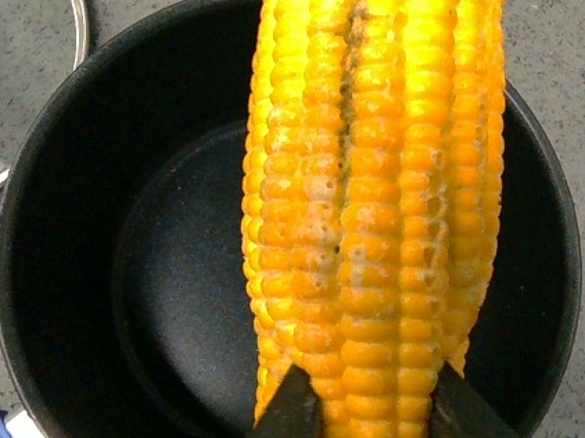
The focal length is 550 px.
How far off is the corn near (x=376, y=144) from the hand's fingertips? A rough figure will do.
4 centimetres
